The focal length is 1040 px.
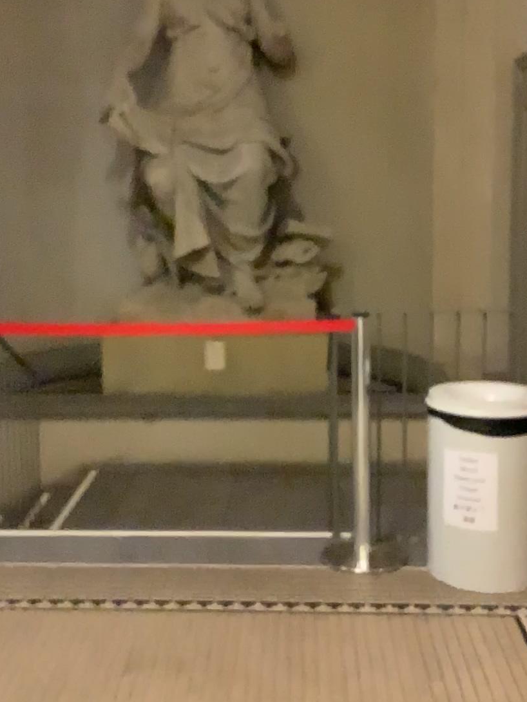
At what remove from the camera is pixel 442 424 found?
13.1 ft

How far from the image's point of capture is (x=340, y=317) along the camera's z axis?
14.1ft

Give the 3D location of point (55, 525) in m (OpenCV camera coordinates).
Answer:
(-0.92, 0.76, 4.61)

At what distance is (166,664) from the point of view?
3.39 meters

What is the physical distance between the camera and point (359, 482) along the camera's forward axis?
4.18 m

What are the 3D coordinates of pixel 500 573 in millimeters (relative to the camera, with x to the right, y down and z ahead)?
(879, 826, 3944)

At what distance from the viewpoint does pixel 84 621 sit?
372cm

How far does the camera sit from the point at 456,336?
4.44 m

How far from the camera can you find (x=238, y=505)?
4807mm

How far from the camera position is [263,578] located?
4050 millimetres

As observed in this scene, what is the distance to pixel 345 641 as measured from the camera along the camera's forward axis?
3560mm
